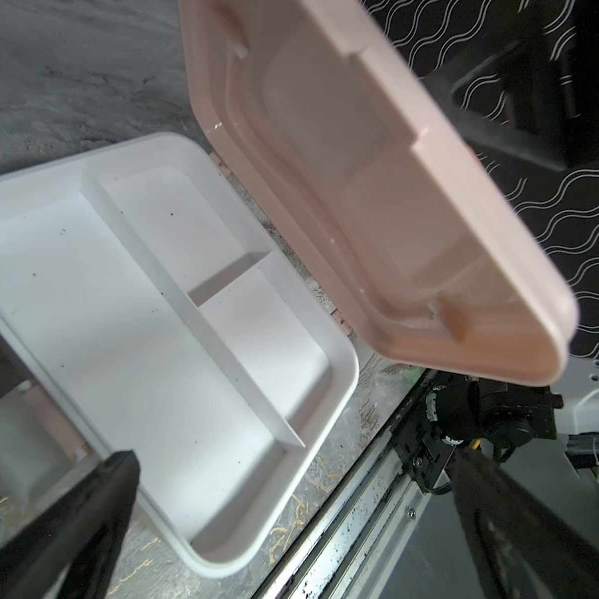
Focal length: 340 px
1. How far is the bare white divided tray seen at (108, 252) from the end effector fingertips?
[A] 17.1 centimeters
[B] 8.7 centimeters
A
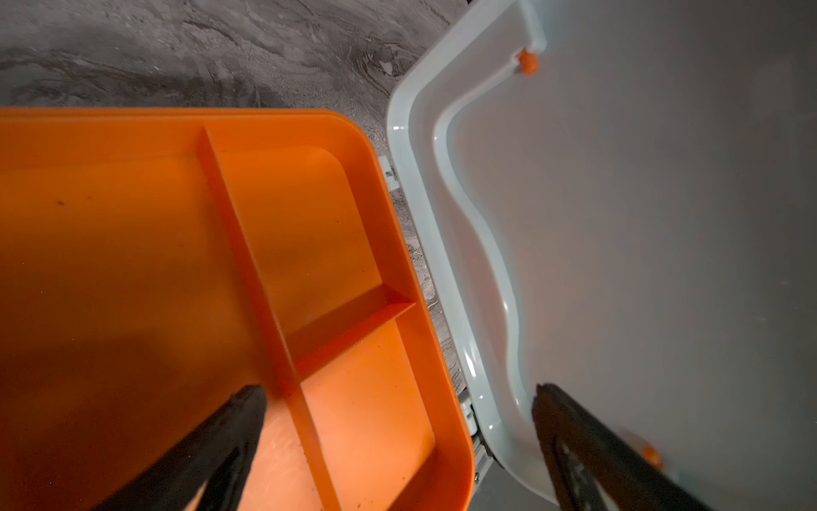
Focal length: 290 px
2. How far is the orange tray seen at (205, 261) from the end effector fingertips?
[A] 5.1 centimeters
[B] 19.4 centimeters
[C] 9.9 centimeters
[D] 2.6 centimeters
C
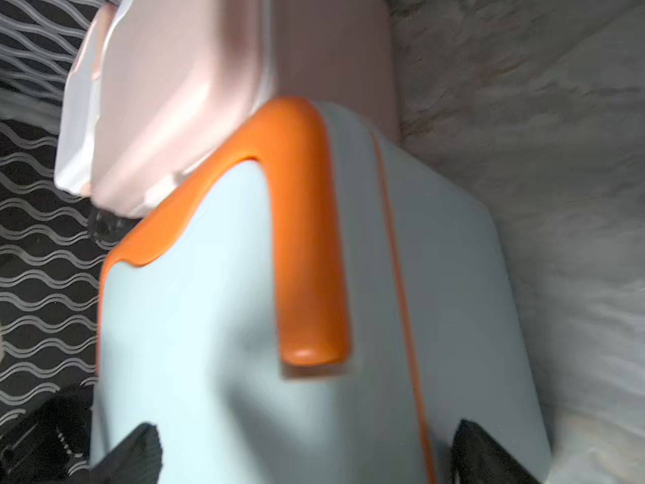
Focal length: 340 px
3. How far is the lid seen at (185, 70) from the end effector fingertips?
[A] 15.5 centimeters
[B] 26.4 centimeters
A
